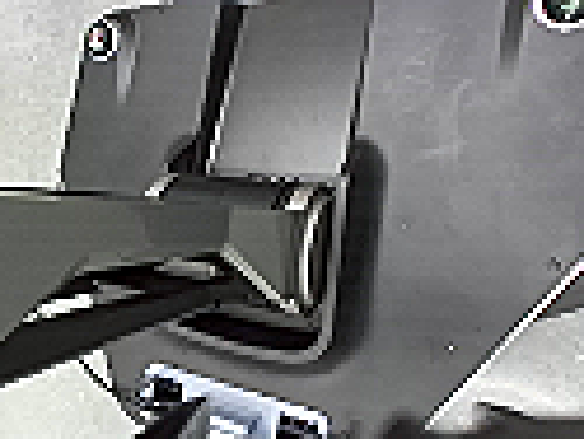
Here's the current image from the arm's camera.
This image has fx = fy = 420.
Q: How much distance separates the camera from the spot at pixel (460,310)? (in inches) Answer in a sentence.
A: Looking through the camera, the spot at pixel (460,310) is about 14.5 inches away.
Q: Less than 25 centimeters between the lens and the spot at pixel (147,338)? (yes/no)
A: no
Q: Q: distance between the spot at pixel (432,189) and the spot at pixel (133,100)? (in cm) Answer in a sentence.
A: The real-world distance between the spot at pixel (432,189) and the spot at pixel (133,100) is approximately 39.5 centimeters.
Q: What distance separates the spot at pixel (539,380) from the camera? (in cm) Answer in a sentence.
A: The distance from the camera to the spot at pixel (539,380) is 62.7 centimeters.
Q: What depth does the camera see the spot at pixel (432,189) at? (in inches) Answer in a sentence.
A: The range from the camera to the spot at pixel (432,189) is 15.3 inches.
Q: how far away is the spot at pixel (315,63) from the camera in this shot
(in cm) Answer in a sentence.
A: The z-distance from the camera to the spot at pixel (315,63) is 50.2 centimeters.
